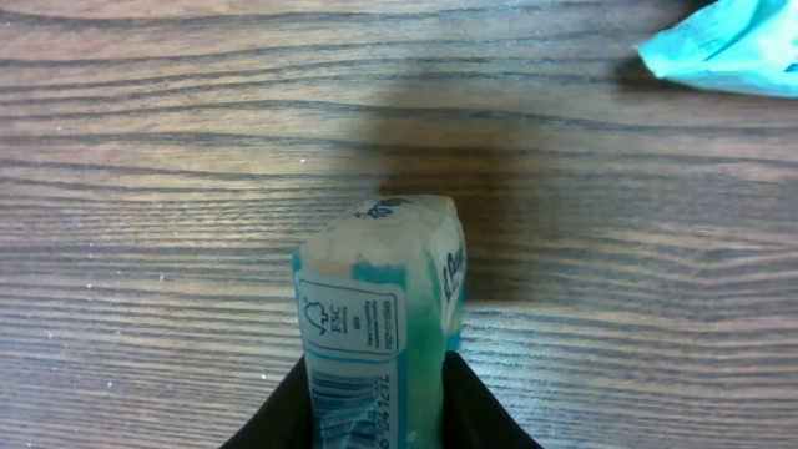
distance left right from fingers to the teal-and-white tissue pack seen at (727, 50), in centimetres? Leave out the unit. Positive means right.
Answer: 6
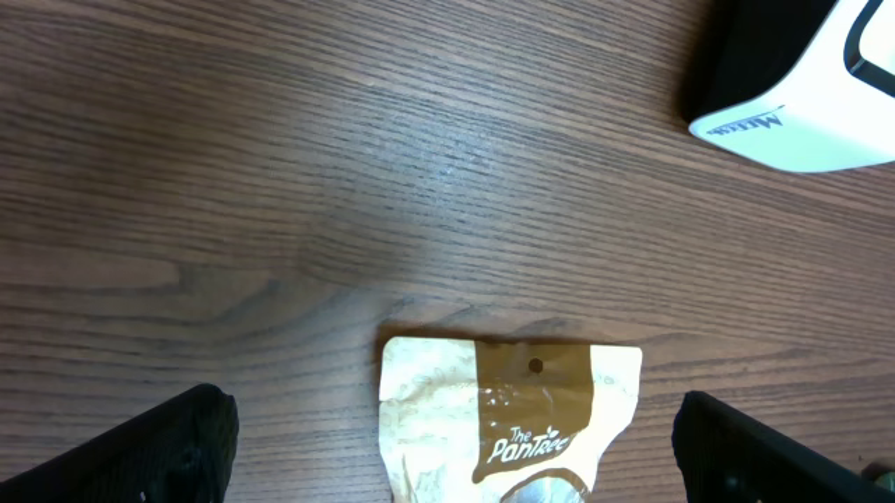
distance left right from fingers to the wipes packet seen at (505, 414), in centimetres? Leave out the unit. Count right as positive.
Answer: 3
